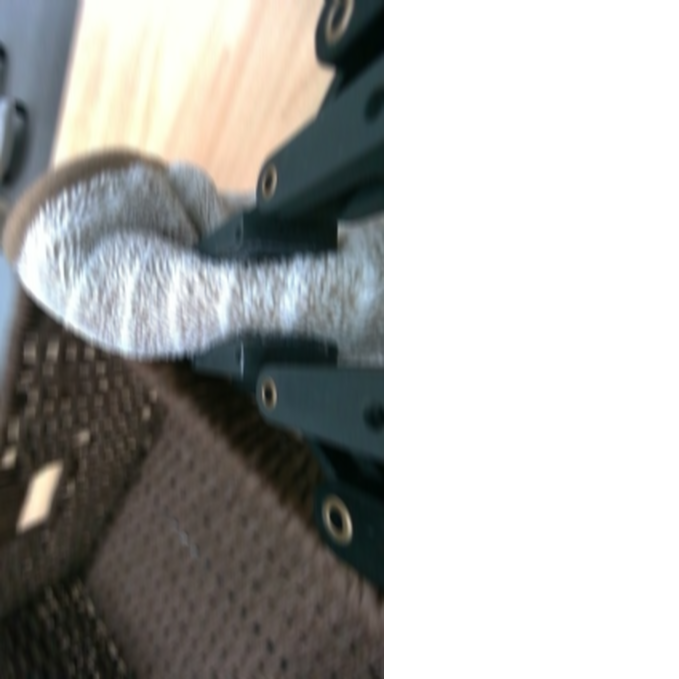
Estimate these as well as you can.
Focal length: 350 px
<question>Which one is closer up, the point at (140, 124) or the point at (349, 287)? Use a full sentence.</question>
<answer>Of the point at (140, 124) and the point at (349, 287), nearest the camera position is the point at (349, 287).</answer>
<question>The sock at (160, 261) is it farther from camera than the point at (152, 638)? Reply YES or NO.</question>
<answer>NO</answer>
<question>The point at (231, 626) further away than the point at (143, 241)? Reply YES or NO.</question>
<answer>YES</answer>
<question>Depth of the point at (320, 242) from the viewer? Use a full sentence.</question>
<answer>Relative to the camera, the point at (320, 242) sits at a depth of 3.0 inches.</answer>
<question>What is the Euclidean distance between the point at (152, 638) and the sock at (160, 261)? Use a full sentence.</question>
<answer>The point at (152, 638) and the sock at (160, 261) are 14.3 inches apart.</answer>
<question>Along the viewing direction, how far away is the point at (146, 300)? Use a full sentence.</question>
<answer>The camera is separated from the point at (146, 300) by 3.4 inches.</answer>
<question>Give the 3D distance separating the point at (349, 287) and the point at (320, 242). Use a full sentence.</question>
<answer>Measured in 3D, the distance from the point at (349, 287) to the point at (320, 242) is 0.5 inches.</answer>
